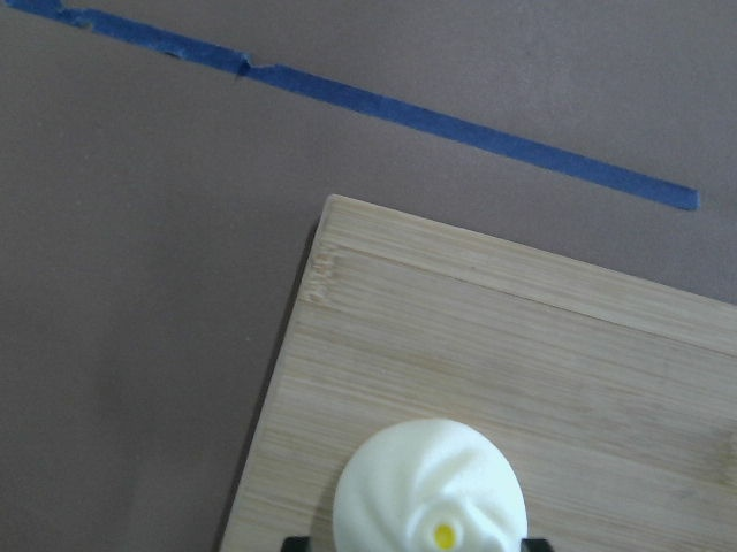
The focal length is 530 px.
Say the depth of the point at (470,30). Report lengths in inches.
9.0 inches.

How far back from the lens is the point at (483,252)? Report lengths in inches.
7.8 inches.

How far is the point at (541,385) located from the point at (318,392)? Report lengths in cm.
7.9 centimetres.

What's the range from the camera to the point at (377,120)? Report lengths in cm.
21.8 centimetres.

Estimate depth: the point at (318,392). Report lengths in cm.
18.4 centimetres.

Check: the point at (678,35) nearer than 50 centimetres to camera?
Yes.

